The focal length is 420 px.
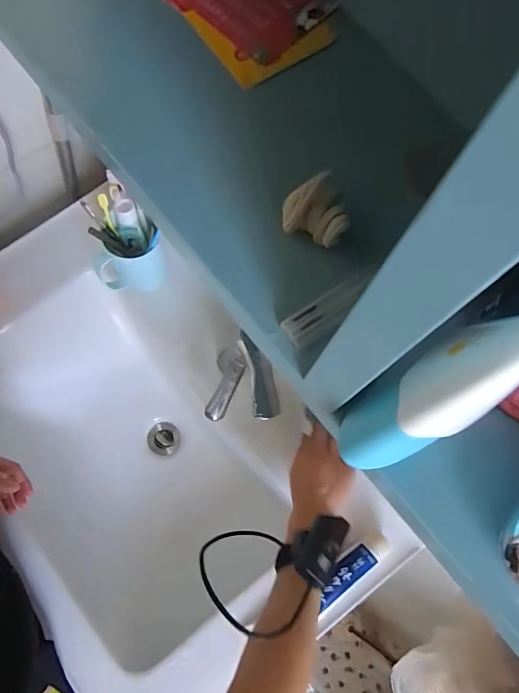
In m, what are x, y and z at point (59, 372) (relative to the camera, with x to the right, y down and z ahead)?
(-0.333, 0.047, 0.653)

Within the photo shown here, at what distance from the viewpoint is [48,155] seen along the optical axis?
2.088 ft

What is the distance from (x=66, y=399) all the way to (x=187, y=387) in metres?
0.206

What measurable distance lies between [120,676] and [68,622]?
0.105 meters

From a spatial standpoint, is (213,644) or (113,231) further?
(113,231)

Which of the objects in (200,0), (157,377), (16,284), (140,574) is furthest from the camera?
(157,377)

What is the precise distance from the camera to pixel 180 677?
0.443 m

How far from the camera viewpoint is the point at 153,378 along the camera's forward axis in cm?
70.0

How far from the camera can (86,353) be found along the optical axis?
66.3 centimetres

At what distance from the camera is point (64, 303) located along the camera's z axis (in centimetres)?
62.5

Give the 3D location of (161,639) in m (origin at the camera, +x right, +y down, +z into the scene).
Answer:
(-0.129, 0.388, 0.479)

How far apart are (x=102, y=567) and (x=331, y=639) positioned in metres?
0.961

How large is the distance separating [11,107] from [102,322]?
295 mm

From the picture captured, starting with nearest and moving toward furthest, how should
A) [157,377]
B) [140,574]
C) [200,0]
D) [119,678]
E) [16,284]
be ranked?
[200,0], [119,678], [140,574], [16,284], [157,377]

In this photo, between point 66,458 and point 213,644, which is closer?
point 213,644

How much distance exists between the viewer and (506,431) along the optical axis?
180mm

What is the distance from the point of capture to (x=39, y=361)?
63.7 centimetres

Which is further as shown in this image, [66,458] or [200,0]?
[66,458]

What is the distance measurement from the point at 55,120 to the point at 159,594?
0.686 m

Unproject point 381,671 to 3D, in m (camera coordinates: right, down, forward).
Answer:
(0.362, 0.976, 1.148)

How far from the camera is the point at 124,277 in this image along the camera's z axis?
2.059ft

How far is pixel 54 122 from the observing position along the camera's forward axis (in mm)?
617

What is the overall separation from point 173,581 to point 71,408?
0.332 metres
